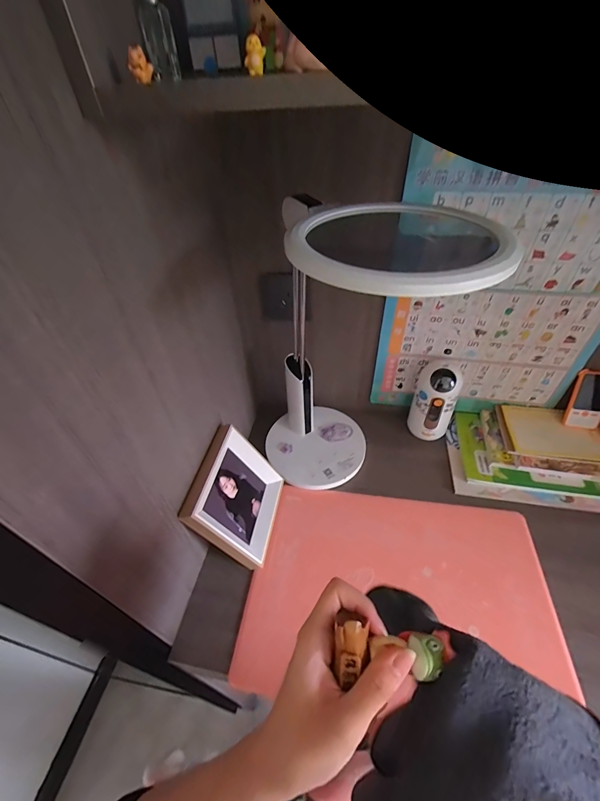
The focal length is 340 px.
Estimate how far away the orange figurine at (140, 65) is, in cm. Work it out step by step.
Opposite edges: (128, 47), (151, 84)
Physical size: about 3.4 cm
Apparent size = sqrt((151 - 128)^2 + (84 - 47)^2) = 44 px
Distance = focal length * physical size / apparent size = 340 * 3.4 / 44 = 26.3 cm
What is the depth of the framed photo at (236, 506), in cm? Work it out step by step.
Opposite edges: (222, 425), (254, 569)
Physical size: about 25.4 cm
Apparent size = sqrt((254 - 222)^2 + (569 - 425)^2) = 148 px
Distance = focal length * physical size / apparent size = 340 * 25.4 / 148 = 58.4 cm
